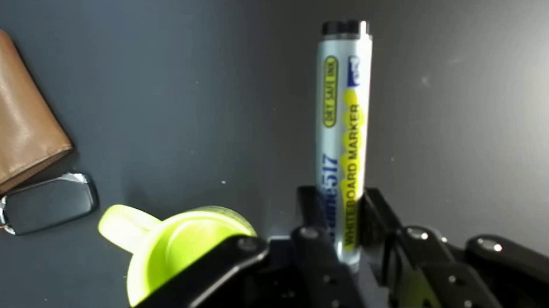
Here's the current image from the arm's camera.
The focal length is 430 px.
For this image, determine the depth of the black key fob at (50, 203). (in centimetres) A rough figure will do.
Approximately 33cm.
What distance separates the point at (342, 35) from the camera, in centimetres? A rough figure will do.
It's 15cm away.
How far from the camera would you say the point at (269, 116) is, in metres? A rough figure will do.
About 0.36m.
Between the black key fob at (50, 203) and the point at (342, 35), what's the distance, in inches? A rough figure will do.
Around 11in, point to point.
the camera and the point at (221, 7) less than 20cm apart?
no
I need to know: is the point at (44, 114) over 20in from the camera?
no
